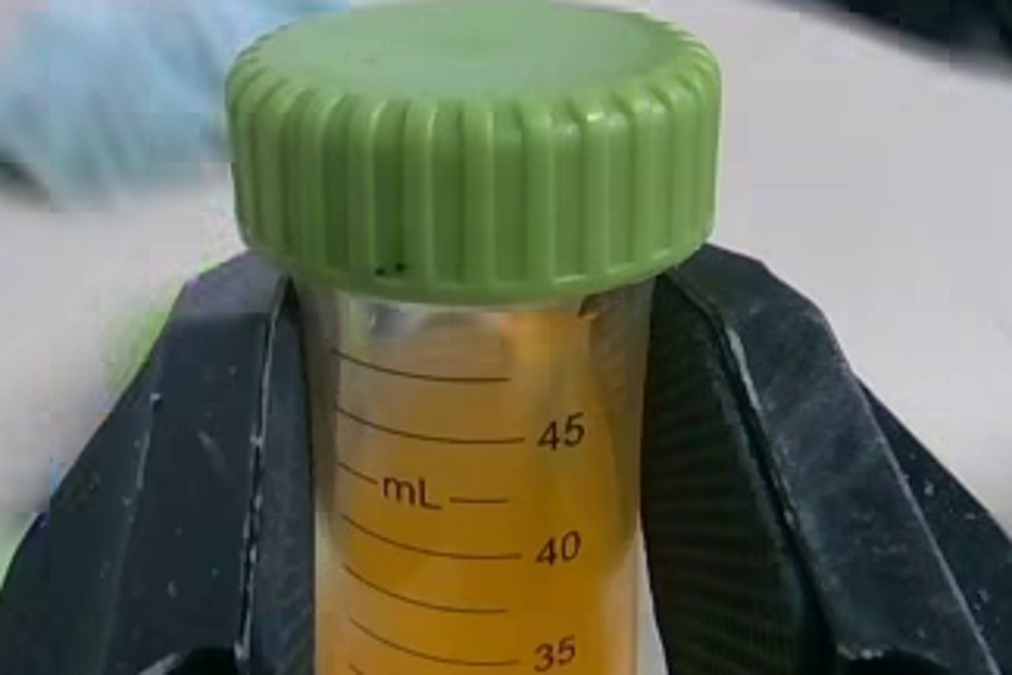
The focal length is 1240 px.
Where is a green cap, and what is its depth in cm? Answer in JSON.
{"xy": [507, 148], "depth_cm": 7.0}
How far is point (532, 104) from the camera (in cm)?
7.1
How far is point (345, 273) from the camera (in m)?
0.076
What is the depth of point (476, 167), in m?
0.070
